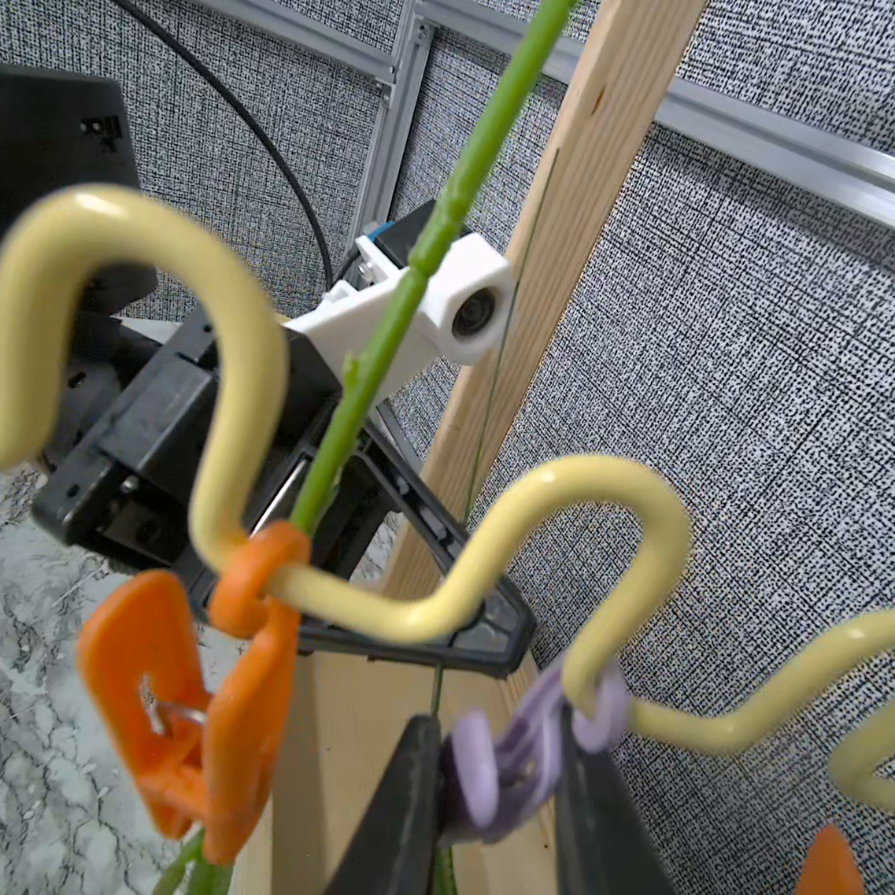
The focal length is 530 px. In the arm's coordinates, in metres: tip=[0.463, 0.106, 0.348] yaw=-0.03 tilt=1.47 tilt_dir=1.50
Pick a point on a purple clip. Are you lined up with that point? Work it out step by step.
Purple clip: at (487, 790)
Where the gripper would land, going straight down: (496, 750)
Error right in the image: about -0.004 m
Error up in the image: about -0.008 m
Image right, in the arm's axes = (cos(yaw), sin(yaw)) = (cos(-0.03), sin(-0.03)) = (1.000, -0.030)
Image up, in the arm's axes = (-sin(yaw), cos(yaw)) = (0.030, 1.000)
Move = error right * image right + error up * image up = -0.004 * (1.000, -0.030) + (-0.008) * (0.030, 1.000) = (-0.004, -0.008) m
New position = tip + move = (0.463, 0.106) + (-0.004, -0.008) = (0.459, 0.098) m
Distance to move = sqrt((-0.004)^2 + (-0.008)^2) = 0.009 m
Lined up (within 0.02 m)? 0.009 < 0.02, so yes
